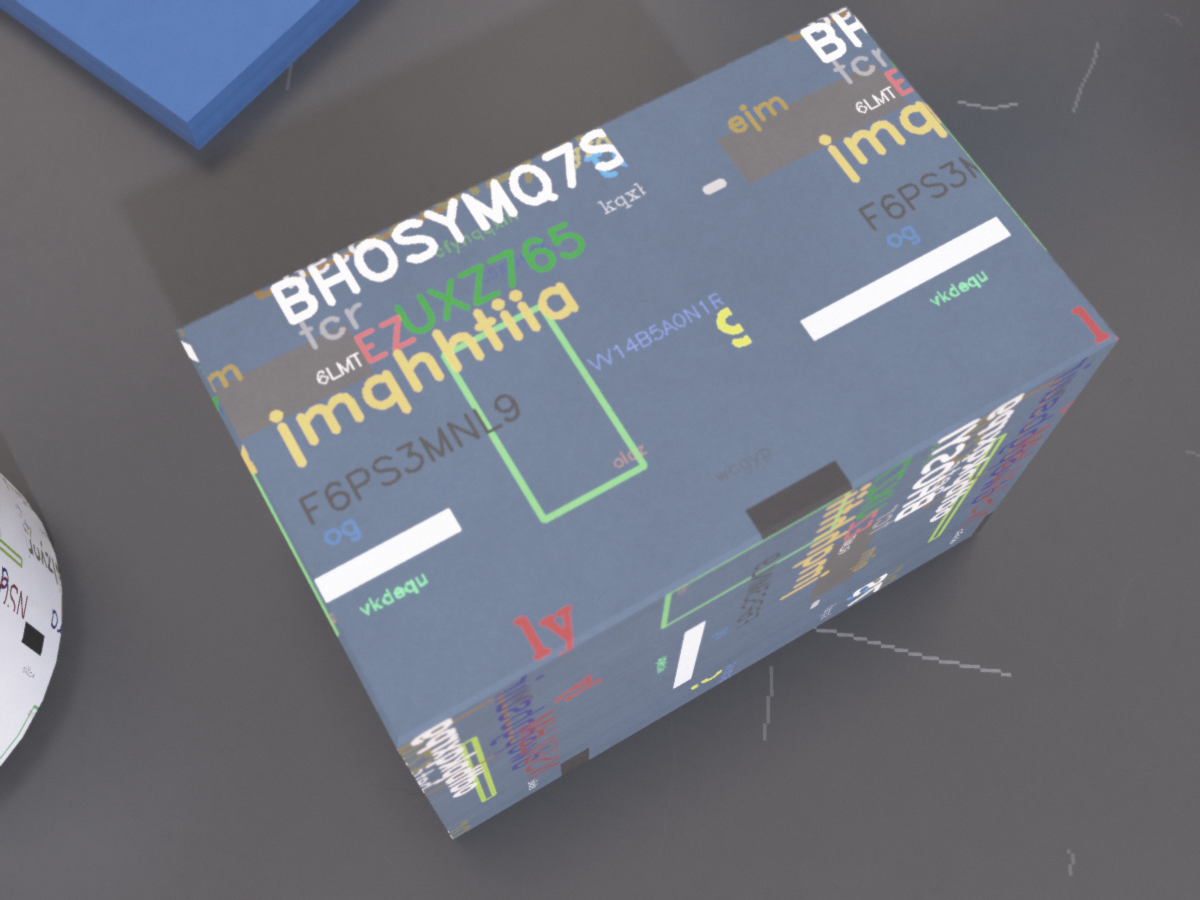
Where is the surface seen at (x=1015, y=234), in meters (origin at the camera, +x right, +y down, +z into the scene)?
(0.059, -0.031, 0.203)

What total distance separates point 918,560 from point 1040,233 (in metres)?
0.081

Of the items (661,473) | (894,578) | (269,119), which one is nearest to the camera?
(661,473)

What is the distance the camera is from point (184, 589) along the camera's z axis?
263 millimetres

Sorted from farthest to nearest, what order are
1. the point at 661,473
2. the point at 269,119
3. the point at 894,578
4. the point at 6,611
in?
the point at 269,119, the point at 894,578, the point at 6,611, the point at 661,473

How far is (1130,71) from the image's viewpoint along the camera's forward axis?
0.311m

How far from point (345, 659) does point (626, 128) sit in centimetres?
11.0

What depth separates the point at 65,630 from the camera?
26.0 cm

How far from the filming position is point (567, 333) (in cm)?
19.6

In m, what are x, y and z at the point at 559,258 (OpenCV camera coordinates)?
(-0.006, -0.027, 0.201)

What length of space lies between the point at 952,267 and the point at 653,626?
0.215 feet

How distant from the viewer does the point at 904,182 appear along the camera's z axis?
206 mm

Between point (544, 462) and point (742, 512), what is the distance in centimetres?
2.7

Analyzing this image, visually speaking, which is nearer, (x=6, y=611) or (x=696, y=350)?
(x=696, y=350)

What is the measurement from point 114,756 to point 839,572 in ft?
0.428

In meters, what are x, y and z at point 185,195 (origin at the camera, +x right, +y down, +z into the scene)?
(-0.086, -0.053, 0.297)

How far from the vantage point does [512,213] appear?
8.02 inches

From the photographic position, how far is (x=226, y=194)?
29.7cm

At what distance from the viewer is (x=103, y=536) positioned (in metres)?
0.267

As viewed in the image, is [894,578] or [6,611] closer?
[6,611]

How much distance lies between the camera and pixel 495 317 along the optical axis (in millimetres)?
197

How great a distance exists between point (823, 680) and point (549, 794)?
53 mm

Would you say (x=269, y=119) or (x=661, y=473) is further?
(x=269, y=119)
